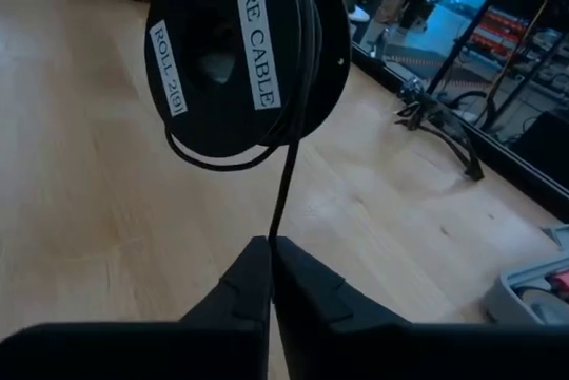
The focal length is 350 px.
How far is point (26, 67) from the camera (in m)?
0.267
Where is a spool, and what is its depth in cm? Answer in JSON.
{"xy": [246, 68], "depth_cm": 10.3}
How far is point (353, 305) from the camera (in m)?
0.064
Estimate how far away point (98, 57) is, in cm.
31.0
